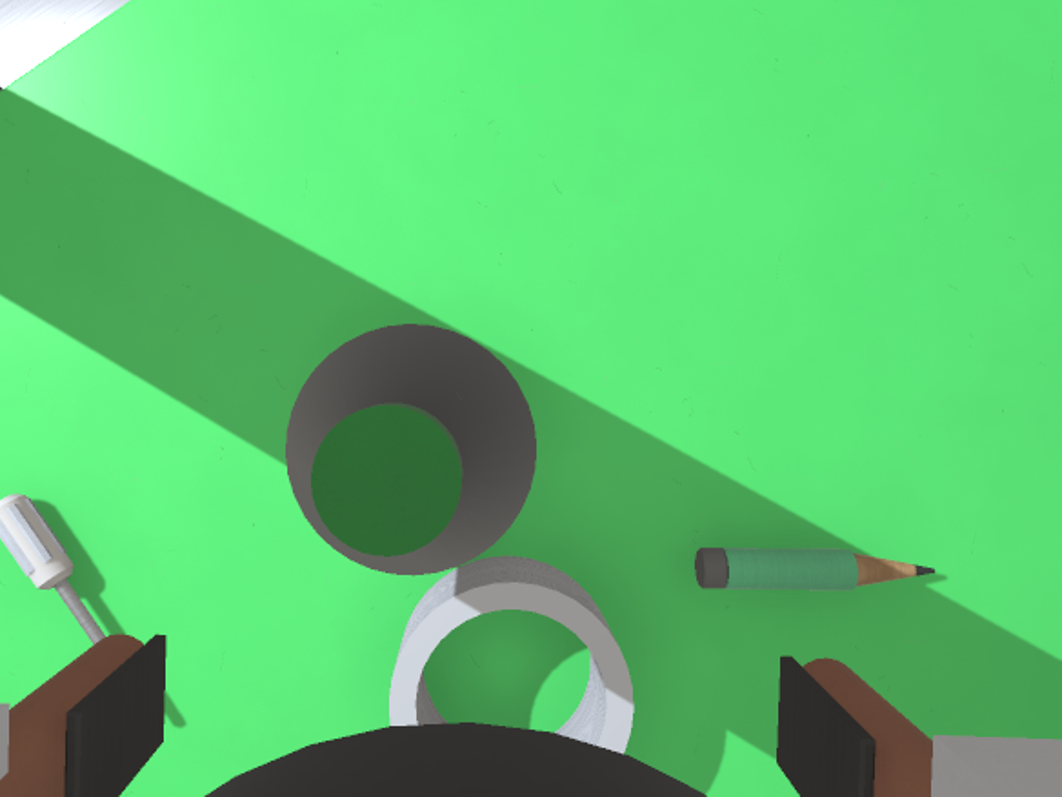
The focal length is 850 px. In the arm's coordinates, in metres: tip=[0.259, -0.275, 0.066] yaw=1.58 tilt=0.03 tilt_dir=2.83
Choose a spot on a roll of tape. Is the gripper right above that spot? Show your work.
Roll of tape: at (526, 592)
Going straight down, the gripper lands at: (472, 558)
Error right in the image ≈ 0.022 m
Error up in the image ≈ -0.035 m
Image right, in the arm's axes = (cos(yaw), sin(yaw)) = (cos(1.58), sin(1.58)) = (-0.009, 1.000)
Image up, in the arm's axes = (-sin(yaw), cos(yaw)) = (-1.000, -0.009)
Move = error right · image right + error up · image up = 0.022 · (-0.009, 1.000) + (-0.035) · (-1.000, -0.009) = (0.035, 0.022) m
Target = tip + move = (0.259, -0.275) + (0.035, 0.022) = (0.294, -0.253) m
Distance to move = √(0.035² + 0.022²) = 0.041 m
Lined up (within 0.02 m)? 0.041 ≥ 0.02, so no
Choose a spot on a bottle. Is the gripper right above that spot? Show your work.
Bottle: at (406, 455)
Going straight down, the gripper lands at: (472, 558)
Error right in the image ≈ -0.015 m
Error up in the image ≈ 0.035 m
Image right, in the arm's axes = (cos(yaw), sin(yaw)) = (cos(1.58), sin(1.58)) = (-0.009, 1.000)
Image up, in the arm's axes = (-sin(yaw), cos(yaw)) = (-1.000, -0.009)
Move = error right · image right + error up · image up = -0.015 · (-0.009, 1.000) + 0.035 · (-1.000, -0.009) = (-0.035, -0.015) m
Target = tip + move = (0.259, -0.275) + (-0.035, -0.015) = (0.224, -0.290) m
Distance to move = √((-0.035)² + (-0.015)²) = 0.038 m
Lined up (within 0.02 m)? 0.038 ≥ 0.02, so no
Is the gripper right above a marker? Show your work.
Marker: at (795, 568)
Going straight down, the gripper lands at: (472, 558)
Error right in the image ≈ 0.141 m
Error up in the image ≈ -0.029 m
Image right, in the arm's axes = (cos(yaw), sin(yaw)) = (cos(1.58), sin(1.58)) = (-0.009, 1.000)
Image up, in the arm's axes = (-sin(yaw), cos(yaw)) = (-1.000, -0.009)
Move = error right · image right + error up · image up = 0.141 · (-0.009, 1.000) + (-0.029) · (-1.000, -0.009) = (0.028, 0.141) m
Target = tip + move = (0.259, -0.275) + (0.028, 0.141) = (0.287, -0.134) m
Distance to move = √(0.028² + 0.141²) = 0.144 m
Lined up (within 0.02 m)? 0.144 ≥ 0.02, so no
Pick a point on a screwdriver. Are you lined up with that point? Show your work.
Screwdriver: at (40, 554)
Going straight down, the gripper lands at: (472, 558)
Error right in the image ≈ -0.186 m
Error up in the image ≈ -0.034 m
Image right, in the arm's axes = (cos(yaw), sin(yaw)) = (cos(1.58), sin(1.58)) = (-0.009, 1.000)
Image up, in the arm's axes = (-sin(yaw), cos(yaw)) = (-1.000, -0.009)
Move = error right · image right + error up · image up = -0.186 · (-0.009, 1.000) + (-0.034) · (-1.000, -0.009) = (0.036, -0.186) m
Target = tip + move = (0.259, -0.275) + (0.036, -0.186) = (0.295, -0.461) m
Distance to move = √(0.036² + (-0.186)²) = 0.189 m
Lined up (within 0.02 m)? 0.189 ≥ 0.02, so no
